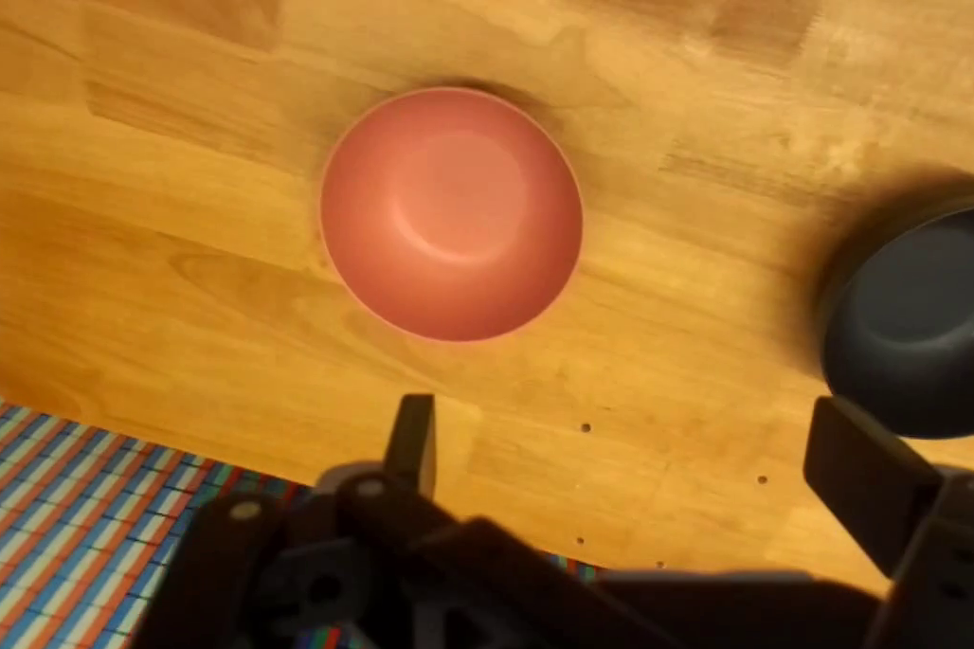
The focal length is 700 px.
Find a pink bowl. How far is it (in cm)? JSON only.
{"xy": [453, 214], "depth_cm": 50.4}
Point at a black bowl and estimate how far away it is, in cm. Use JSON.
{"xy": [963, 317], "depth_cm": 50.5}
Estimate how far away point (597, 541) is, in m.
0.65
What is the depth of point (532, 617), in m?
0.08
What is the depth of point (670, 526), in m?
0.63
